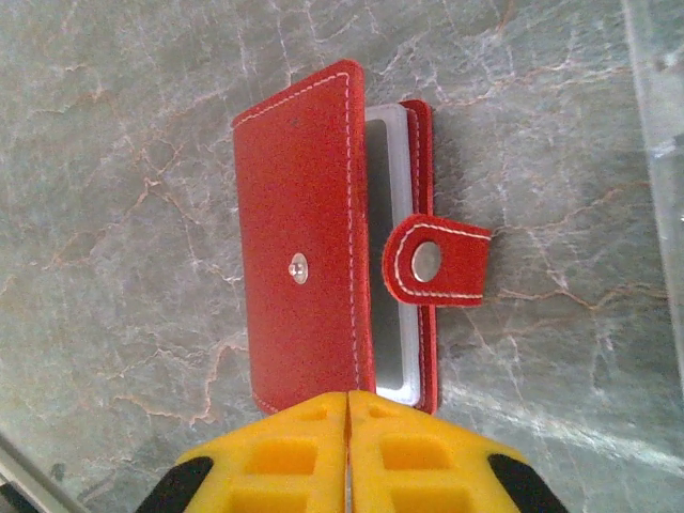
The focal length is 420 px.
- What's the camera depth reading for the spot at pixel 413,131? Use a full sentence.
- The picture puts the spot at pixel 413,131 at a depth of 12.4 centimetres.
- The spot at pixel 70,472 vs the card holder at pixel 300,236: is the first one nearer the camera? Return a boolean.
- false
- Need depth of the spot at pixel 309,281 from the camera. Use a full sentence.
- In camera coordinates, the spot at pixel 309,281 has a depth of 12.6 centimetres.
